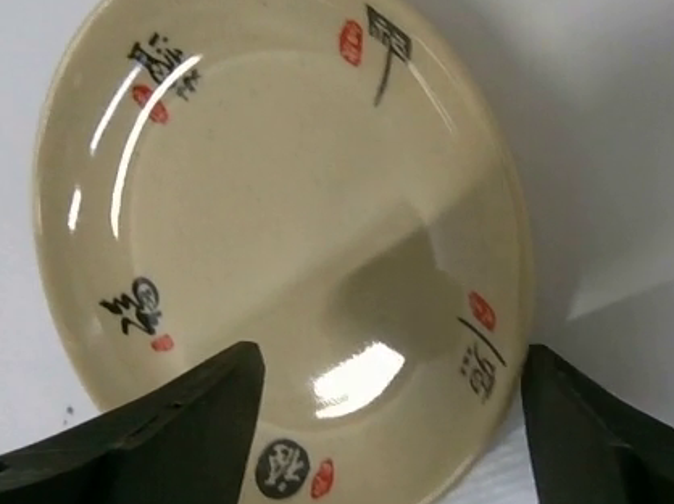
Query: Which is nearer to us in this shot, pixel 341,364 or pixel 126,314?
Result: pixel 341,364
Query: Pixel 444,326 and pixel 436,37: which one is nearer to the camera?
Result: pixel 436,37
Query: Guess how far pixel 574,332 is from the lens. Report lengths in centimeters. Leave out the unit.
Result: 13.8
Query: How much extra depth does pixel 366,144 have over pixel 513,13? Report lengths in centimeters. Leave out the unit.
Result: 2.3
